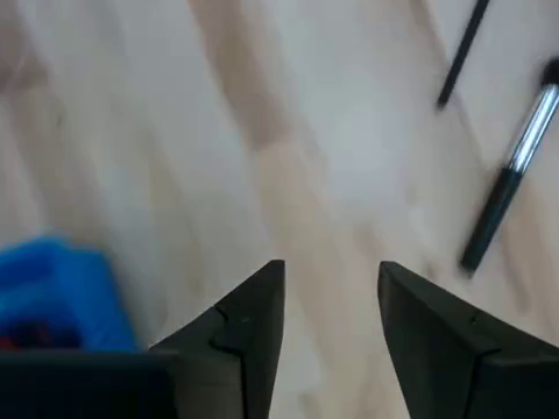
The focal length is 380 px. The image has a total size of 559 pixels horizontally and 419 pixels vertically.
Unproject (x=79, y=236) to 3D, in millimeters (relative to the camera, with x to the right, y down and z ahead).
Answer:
(-122, 17, 236)

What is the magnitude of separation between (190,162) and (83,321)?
0.336ft

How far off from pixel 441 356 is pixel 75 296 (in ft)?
0.553

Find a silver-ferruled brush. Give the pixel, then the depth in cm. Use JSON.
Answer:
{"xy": [517, 162], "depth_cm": 21.3}

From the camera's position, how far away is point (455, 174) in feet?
0.723

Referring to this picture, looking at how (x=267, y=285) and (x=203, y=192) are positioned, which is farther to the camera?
(x=203, y=192)

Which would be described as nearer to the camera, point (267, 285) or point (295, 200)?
point (267, 285)

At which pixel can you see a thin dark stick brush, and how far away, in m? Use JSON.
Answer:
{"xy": [460, 55], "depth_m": 0.216}

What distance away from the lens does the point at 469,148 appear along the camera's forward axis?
8.63 inches

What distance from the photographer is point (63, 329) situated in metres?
0.237

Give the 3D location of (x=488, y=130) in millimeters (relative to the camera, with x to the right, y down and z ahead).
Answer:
(124, -47, 218)

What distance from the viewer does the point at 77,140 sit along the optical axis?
234 mm

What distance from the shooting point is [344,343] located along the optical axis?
0.751 feet

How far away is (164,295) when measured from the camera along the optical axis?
0.770 feet

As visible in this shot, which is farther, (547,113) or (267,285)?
(547,113)

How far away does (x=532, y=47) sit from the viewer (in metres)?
0.214

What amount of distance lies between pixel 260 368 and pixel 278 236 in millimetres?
156

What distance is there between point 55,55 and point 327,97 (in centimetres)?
16.5

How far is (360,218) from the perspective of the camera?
0.225 metres
